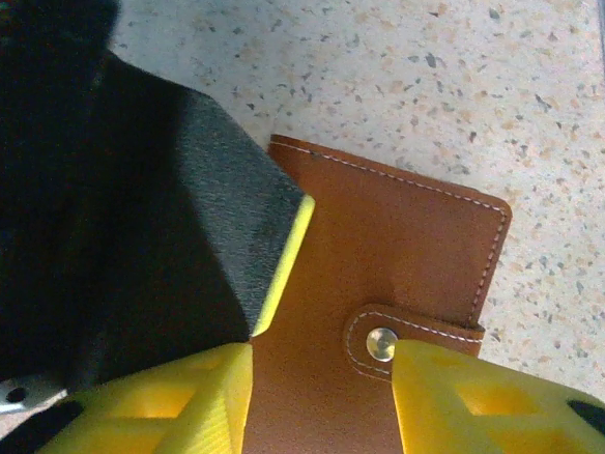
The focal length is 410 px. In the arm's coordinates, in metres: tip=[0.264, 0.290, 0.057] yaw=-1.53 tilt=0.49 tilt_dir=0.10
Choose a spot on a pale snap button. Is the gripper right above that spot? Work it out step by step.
Pale snap button: at (381, 339)
Where the gripper would land: (322, 323)
Gap right in the picture ≈ 0.018 m
Gap up in the picture ≈ -0.005 m
Picture right, in the arm's axes = (cos(yaw), sin(yaw)) = (cos(-1.53), sin(-1.53)) = (0.041, -0.999)
Picture up, in the arm's axes = (-sin(yaw), cos(yaw)) = (0.999, 0.041)
Move = gap right × picture right + gap up × picture up = 0.018 × (0.041, -0.999) + (-0.005) × (0.999, 0.041) = (-0.004, -0.018) m
Target = tip + move = (0.264, 0.290) + (-0.004, -0.018) = (0.260, 0.272) m
Length of the move = √((-0.004)² + (-0.018)²) = 0.018 m
Lined up (within 0.02 m)? 0.018 < 0.02, so yes
